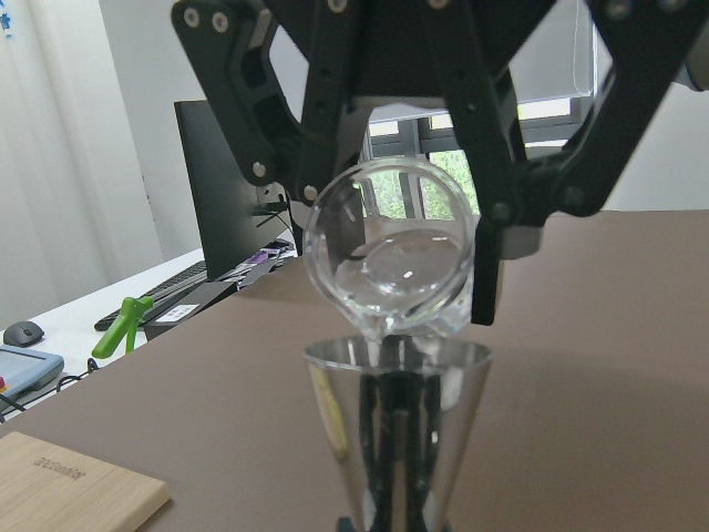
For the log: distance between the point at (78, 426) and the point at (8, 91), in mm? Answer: 2309 millimetres
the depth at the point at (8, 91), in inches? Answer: 89.6 inches
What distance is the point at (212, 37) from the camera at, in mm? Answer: 146 millimetres
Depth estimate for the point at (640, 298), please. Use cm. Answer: 69.0 centimetres
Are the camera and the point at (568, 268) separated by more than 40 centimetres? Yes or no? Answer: yes
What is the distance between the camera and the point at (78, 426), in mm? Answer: 578 millimetres
